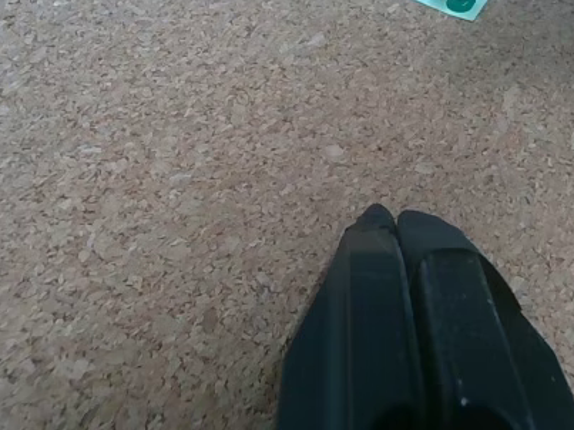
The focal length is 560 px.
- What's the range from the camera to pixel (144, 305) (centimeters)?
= 9.9
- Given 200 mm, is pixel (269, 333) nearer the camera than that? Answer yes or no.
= yes
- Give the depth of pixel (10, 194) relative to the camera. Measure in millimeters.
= 112
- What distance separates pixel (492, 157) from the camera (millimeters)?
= 116
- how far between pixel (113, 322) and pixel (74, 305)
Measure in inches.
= 0.3
